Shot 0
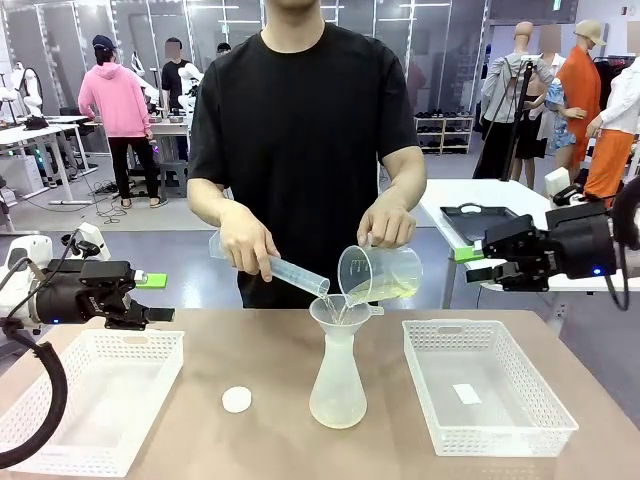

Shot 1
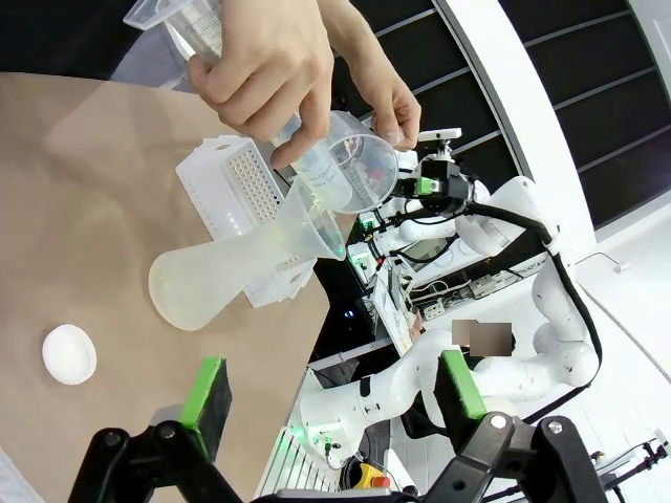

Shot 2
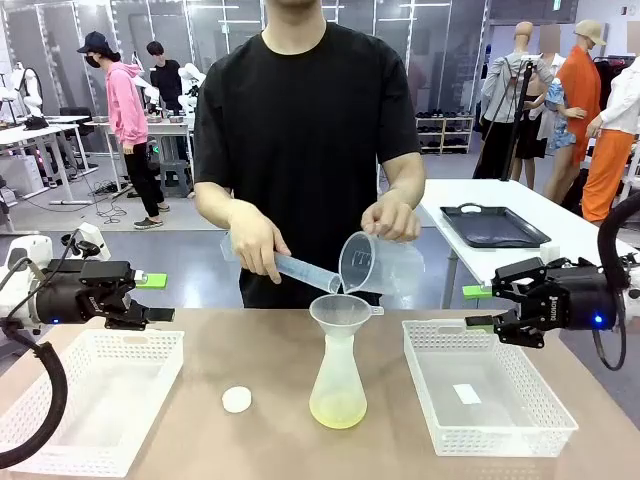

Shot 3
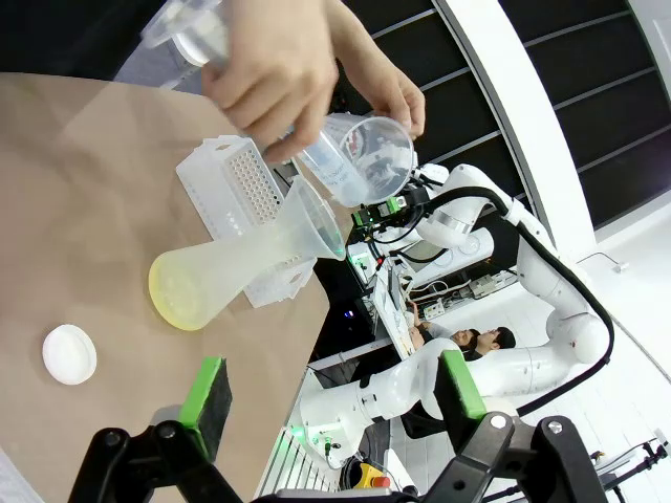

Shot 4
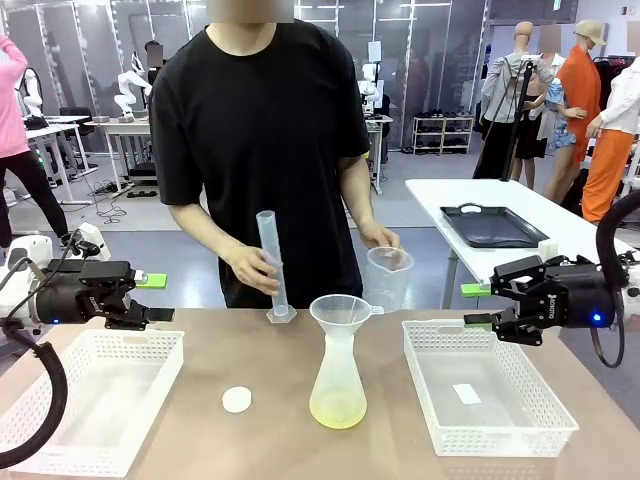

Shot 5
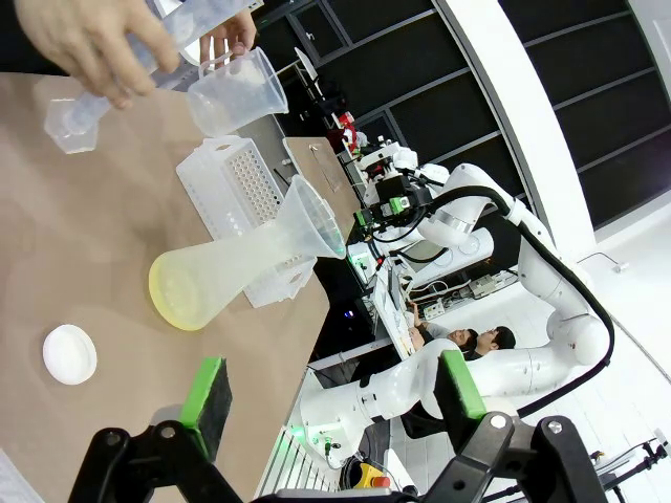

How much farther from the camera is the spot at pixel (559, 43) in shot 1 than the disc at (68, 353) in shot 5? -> 3.12 m
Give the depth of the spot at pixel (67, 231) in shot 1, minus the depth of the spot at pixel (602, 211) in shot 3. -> -3.80 m
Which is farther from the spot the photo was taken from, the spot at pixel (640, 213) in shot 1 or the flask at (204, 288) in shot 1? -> the spot at pixel (640, 213) in shot 1
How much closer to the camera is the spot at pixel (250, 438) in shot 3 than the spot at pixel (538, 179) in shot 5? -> 3.60 m
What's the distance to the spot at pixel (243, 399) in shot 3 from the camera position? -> 0.48 m
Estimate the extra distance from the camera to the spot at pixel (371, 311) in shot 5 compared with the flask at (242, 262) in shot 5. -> 2.32 m
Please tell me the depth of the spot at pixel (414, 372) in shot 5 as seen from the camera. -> 0.81 m
